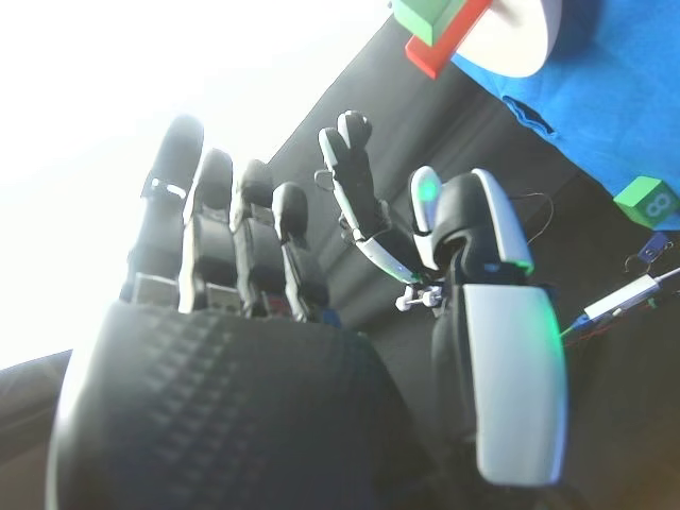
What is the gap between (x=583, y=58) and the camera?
23.0 centimetres

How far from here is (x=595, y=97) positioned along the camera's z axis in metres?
0.26

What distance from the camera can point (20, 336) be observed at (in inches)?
23.25

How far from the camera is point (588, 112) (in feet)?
0.93

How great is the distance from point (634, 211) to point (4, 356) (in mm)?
927

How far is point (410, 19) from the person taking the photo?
0.18 metres

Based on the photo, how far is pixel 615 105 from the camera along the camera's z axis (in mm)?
249

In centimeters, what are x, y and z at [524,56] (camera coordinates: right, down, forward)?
(10.9, -14.1, 21.9)

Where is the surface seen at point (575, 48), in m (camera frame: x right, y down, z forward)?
(0.149, -0.154, 0.227)

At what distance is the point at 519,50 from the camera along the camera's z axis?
0.22 metres

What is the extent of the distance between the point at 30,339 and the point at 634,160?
895 millimetres

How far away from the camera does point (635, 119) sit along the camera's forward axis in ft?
0.80

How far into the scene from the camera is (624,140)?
281mm

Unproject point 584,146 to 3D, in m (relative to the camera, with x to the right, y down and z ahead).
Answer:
(0.232, -0.134, 0.345)
